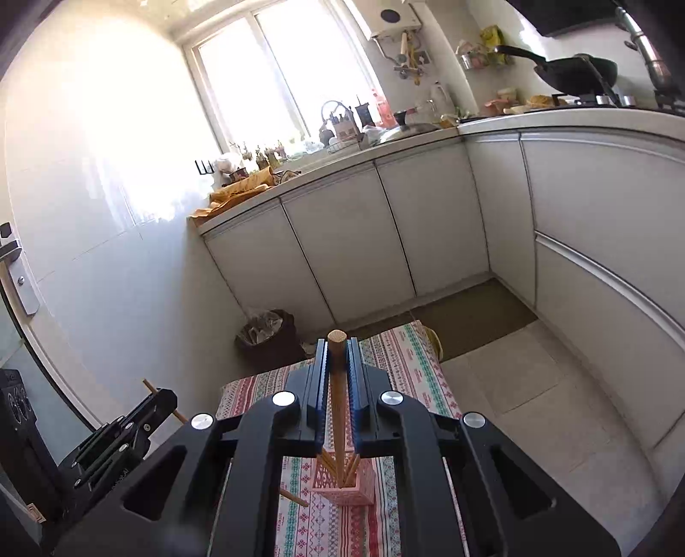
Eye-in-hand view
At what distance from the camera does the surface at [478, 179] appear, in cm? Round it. 92 cm.
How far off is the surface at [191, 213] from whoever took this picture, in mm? 996 mm.
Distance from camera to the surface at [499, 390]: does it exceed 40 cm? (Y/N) Y.
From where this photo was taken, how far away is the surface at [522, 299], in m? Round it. 0.91 m.
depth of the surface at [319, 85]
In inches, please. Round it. 51 in.
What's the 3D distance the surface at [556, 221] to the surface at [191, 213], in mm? 1340 mm.
